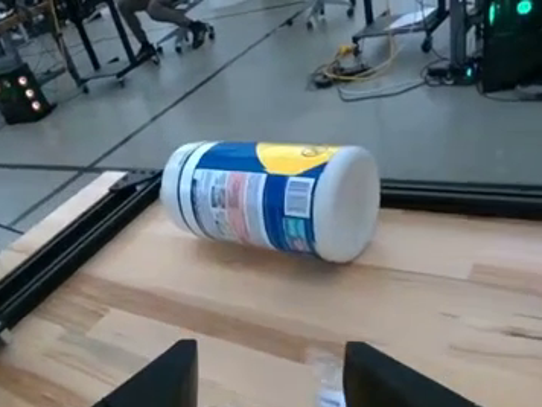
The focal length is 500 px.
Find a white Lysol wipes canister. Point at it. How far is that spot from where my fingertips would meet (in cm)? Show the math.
Where the fingertips would meet: at (273, 361), depth ≈ 10.9 cm
White Lysol wipes canister: at (270, 195), depth ≈ 45.4 cm
Ahead = object depth - fingertip depth = 45.4 - 10.9 = 34.5 cm
Right of the fingertips ≈ 3.1 cm
Down from the fingertips ≈ -9.3 cm
Straight-line distance = √(ahead² + right² + down²) = √(34.5² + 3.1² + (-9.3)²) = 35.9 cm
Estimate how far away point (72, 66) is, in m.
5.081
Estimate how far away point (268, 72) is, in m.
3.934
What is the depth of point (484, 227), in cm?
46.8
